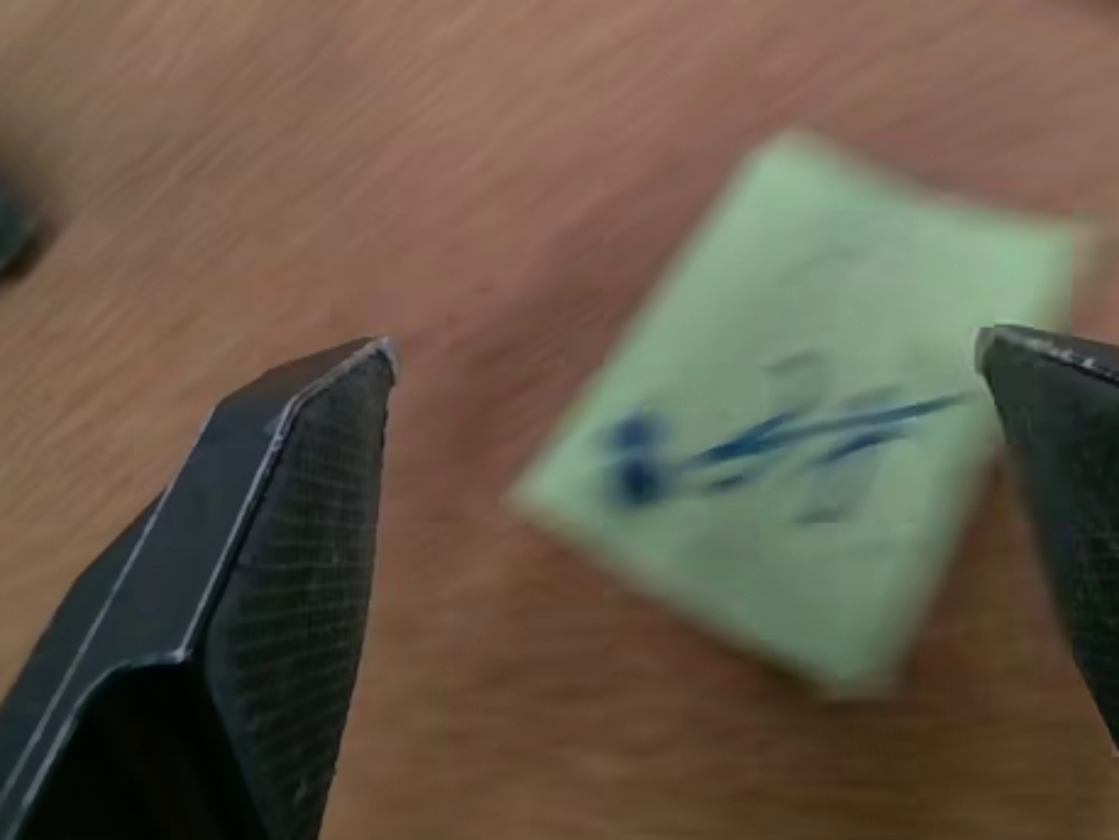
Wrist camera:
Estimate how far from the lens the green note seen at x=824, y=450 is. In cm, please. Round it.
13
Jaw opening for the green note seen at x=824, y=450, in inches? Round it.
2
